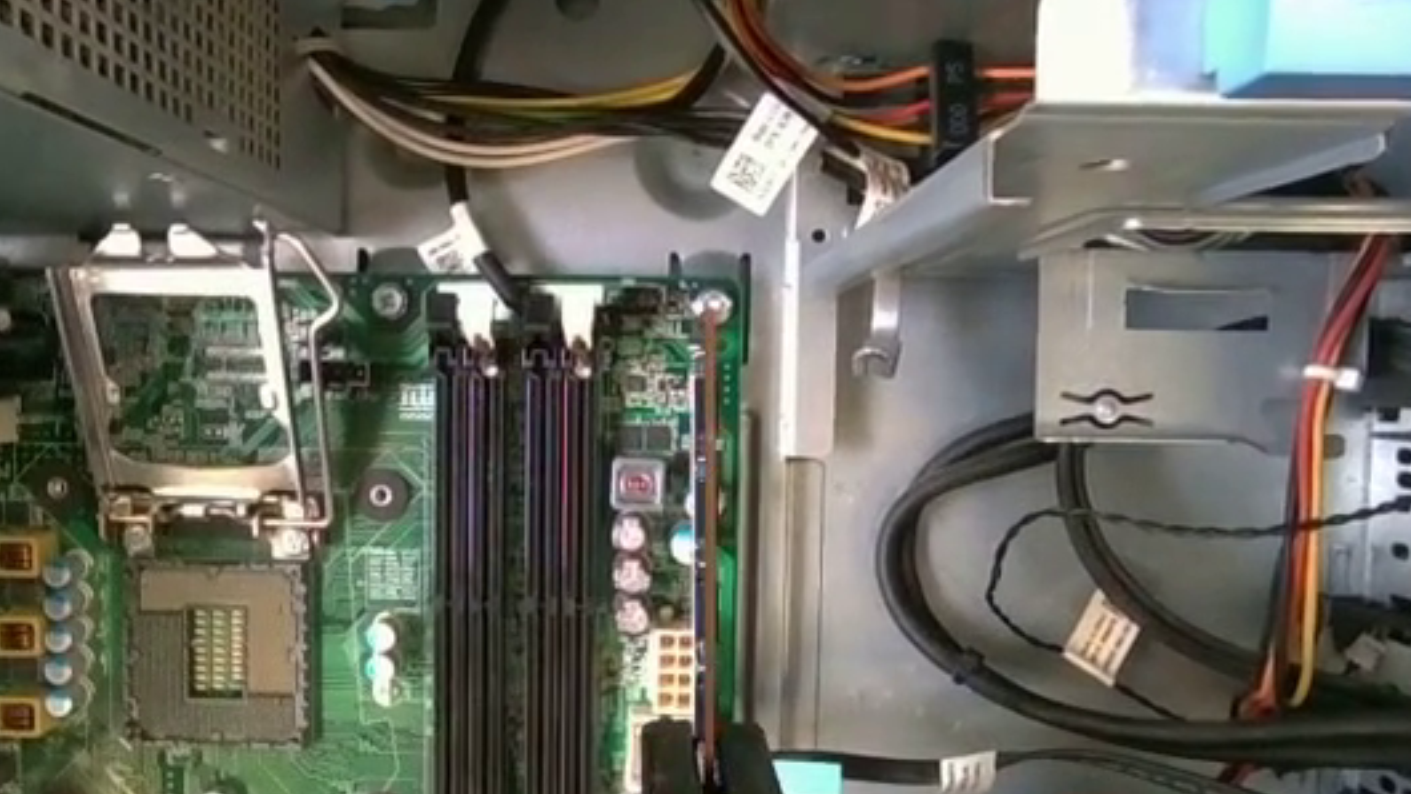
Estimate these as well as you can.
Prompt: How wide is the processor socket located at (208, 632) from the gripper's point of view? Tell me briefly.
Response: Around 4 centimetres across.

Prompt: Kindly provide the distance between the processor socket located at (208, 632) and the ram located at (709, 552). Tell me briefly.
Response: Roughly 12 centimetres in a straight line.

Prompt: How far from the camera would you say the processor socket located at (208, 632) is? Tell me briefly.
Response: Maybe 24 centimetres.

